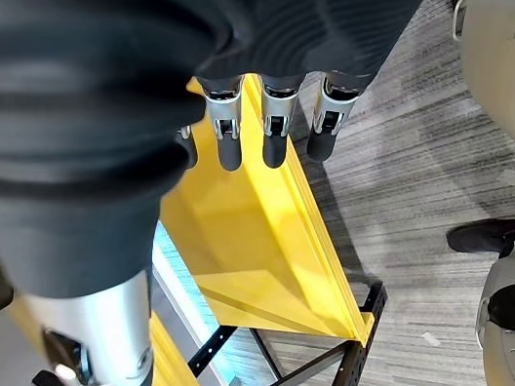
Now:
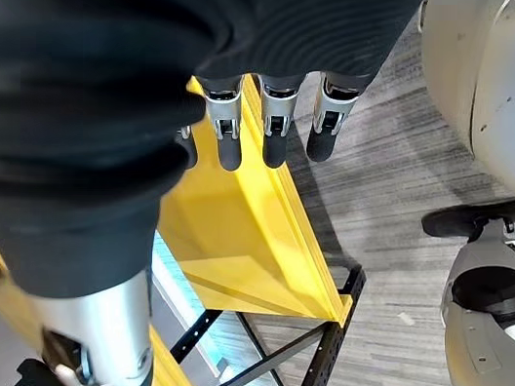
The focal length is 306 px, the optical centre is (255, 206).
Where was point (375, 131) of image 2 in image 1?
[396, 143]
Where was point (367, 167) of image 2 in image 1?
[387, 179]
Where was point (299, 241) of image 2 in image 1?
[319, 255]
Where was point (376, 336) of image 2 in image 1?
[398, 358]
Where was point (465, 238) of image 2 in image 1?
[494, 253]
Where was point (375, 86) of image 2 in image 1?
[395, 98]
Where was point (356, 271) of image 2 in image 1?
[377, 287]
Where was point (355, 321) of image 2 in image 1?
[377, 341]
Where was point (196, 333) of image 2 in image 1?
[210, 350]
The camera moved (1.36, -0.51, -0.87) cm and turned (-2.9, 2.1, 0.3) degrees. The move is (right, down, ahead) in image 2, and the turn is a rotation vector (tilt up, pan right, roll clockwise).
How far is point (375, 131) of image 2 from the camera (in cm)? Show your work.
Match in image 1: (396, 143)
Lens distortion: small
Without the rotation = (396, 143) rotated by (2.9, -2.1, -0.3) degrees = (384, 127)
Parallax in x = 384 - 375 = 9 px, too small to triangulate
Depth ~ 61.3 cm
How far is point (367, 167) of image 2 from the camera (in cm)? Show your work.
Match in image 1: (387, 179)
Lens distortion: small
Without the rotation = (387, 179) rotated by (2.9, -2.1, -0.3) degrees = (374, 163)
Parallax in x = 374 - 367 = 7 px, too small to triangulate
Depth ~ 65.5 cm
